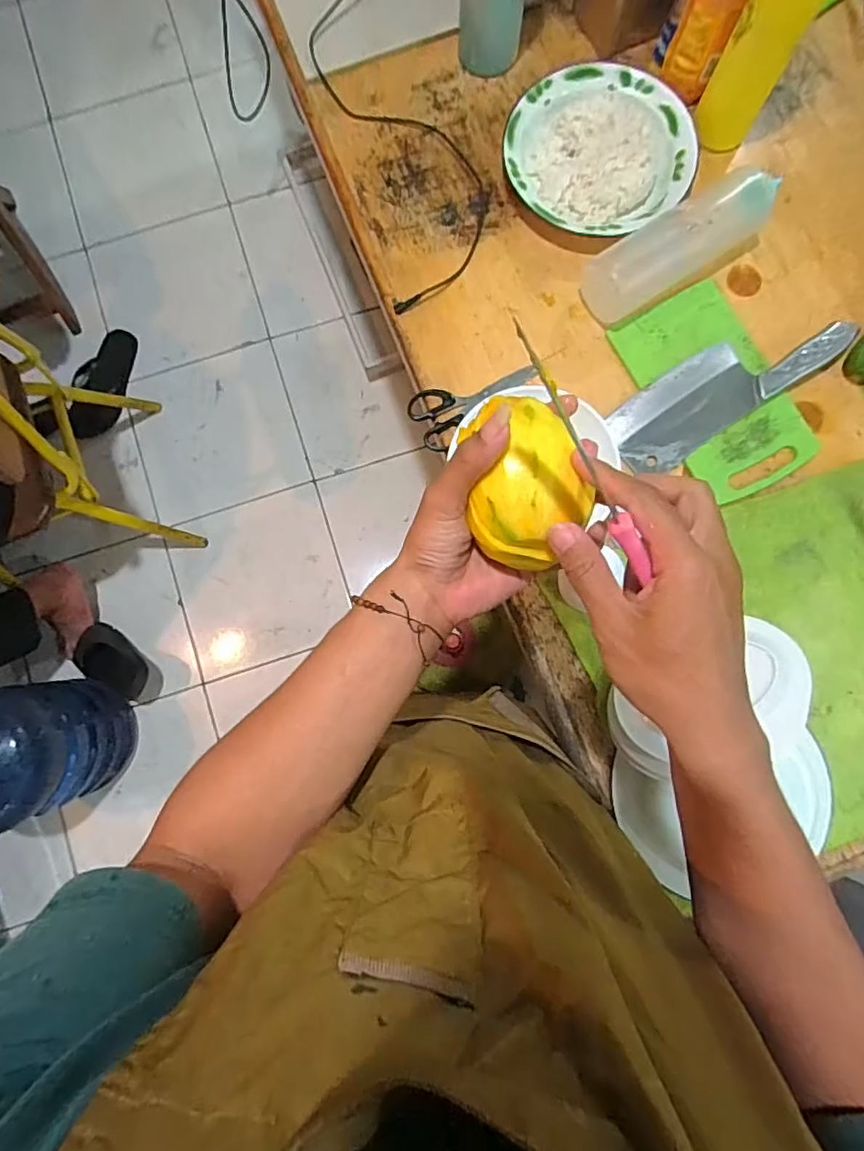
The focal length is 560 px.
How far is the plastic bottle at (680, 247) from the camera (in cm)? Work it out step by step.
Endpoints: (582, 301), (781, 182)
True size ~ 25.1 cm
Size in the image = sqrt((781 - 582)**2 + (301 - 182)**2) = 232 px
Distance = focal length * true size / size in the image = 560 * 25.1 / 232 = 60.6 cm
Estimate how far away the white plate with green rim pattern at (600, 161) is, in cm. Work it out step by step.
Endpoints: (502, 150), (699, 150)
True size ~ 22.4 cm
Size in the image = 699 - 502 = 197 px
Distance = focal length * true size / size in the image = 560 * 22.4 / 197 = 63.7 cm
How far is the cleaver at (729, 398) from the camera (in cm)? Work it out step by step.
Endpoints: (628, 469), (848, 322)
True size ~ 28.7 cm
Size in the image = sqrt((848 - 628)**2 + (469 - 322)**2) = 265 px
Distance = focal length * true size / size in the image = 560 * 28.7 / 265 = 60.6 cm
